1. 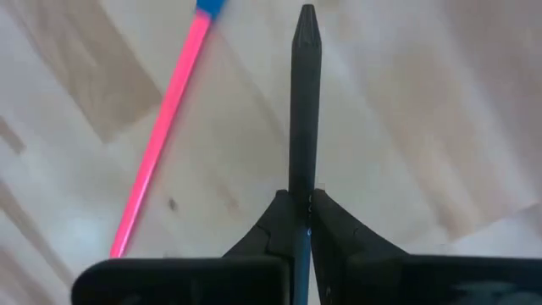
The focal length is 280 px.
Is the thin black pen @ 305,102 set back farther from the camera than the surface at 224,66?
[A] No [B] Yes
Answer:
A
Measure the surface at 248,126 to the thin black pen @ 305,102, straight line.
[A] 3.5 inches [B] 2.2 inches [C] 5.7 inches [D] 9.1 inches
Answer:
B
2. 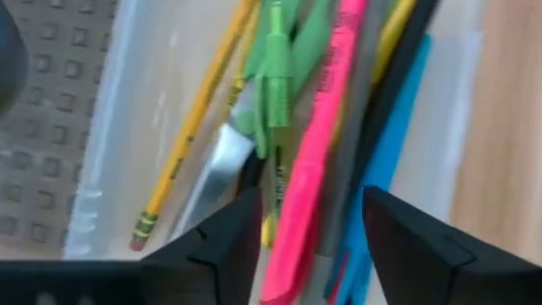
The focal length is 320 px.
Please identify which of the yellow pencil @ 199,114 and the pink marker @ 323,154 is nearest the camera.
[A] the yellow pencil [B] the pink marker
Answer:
B
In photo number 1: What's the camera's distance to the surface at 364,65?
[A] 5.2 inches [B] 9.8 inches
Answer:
A
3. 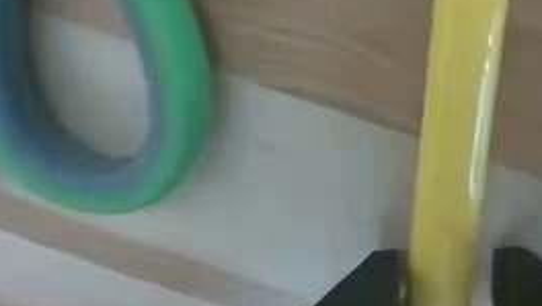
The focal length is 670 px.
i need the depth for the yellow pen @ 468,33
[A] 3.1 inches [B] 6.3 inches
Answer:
A
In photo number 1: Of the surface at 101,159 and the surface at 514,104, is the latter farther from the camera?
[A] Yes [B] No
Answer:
B
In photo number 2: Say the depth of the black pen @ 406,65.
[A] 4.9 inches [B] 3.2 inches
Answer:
A
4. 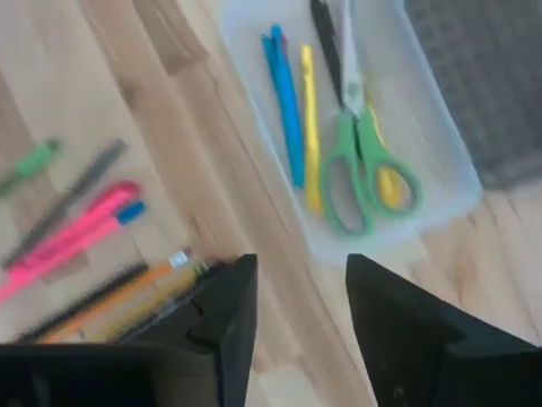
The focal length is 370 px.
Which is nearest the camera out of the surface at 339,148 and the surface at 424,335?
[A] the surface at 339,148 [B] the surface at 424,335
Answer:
B
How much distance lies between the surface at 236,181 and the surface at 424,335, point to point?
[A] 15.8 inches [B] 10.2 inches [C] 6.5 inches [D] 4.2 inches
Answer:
B
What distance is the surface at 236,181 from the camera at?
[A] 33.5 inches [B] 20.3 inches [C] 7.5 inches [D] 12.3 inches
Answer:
D
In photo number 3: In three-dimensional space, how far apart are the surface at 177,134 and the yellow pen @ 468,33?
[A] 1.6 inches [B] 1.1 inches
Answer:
A
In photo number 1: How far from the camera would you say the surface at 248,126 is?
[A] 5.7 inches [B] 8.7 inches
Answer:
A
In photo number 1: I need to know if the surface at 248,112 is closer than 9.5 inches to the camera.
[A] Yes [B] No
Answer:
A
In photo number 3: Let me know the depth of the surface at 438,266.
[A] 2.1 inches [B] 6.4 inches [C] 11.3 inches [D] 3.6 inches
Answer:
D
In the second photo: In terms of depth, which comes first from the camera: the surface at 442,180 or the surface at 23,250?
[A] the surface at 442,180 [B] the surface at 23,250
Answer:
A
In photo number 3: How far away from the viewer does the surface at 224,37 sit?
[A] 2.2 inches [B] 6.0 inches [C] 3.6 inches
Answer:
C
